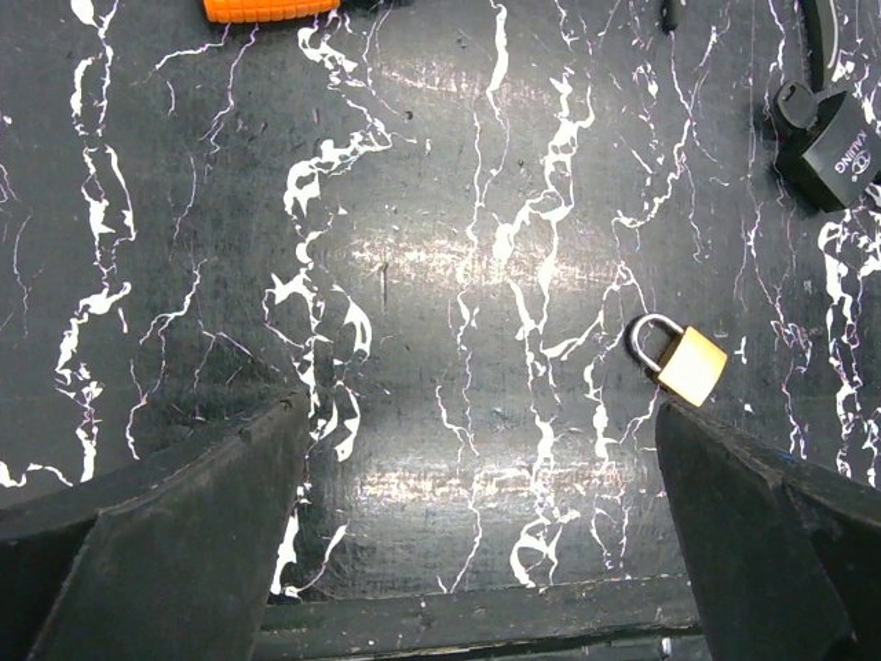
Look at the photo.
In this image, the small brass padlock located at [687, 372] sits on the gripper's right.
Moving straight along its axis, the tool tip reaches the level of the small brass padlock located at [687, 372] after 11 centimetres.
